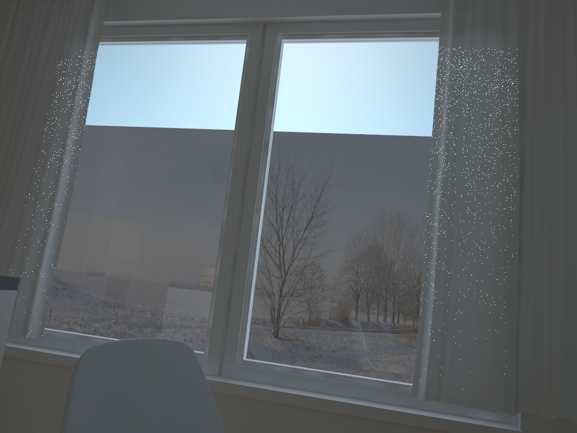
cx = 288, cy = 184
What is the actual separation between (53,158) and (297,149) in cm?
138

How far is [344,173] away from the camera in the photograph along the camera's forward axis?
8.46ft

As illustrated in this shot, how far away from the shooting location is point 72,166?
2824mm

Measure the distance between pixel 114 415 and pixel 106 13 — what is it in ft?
9.14

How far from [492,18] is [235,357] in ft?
6.81

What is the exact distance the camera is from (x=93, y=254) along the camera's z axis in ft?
9.22

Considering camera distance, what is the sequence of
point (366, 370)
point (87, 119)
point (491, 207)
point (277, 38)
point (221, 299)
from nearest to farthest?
point (491, 207), point (366, 370), point (221, 299), point (277, 38), point (87, 119)

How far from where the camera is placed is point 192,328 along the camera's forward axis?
102 inches

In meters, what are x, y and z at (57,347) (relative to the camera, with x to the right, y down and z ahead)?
(-1.25, 0.88, 2.70)

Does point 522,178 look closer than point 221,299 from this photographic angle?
Yes

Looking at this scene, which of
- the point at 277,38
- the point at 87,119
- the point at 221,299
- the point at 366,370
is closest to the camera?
the point at 366,370

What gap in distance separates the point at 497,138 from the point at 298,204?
1004 mm

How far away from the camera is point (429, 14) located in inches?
102

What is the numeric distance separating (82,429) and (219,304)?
184cm

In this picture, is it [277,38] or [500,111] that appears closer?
[500,111]

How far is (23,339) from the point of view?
276cm

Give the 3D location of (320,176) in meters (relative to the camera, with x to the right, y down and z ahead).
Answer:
(0.17, -0.05, 2.60)

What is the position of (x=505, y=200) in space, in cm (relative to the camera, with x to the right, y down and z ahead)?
(96, 7, 219)

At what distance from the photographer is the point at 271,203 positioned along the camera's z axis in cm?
263

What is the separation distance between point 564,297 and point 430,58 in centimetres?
132

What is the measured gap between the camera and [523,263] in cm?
212

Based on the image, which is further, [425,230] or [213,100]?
[213,100]

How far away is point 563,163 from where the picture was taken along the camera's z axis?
2.18 m
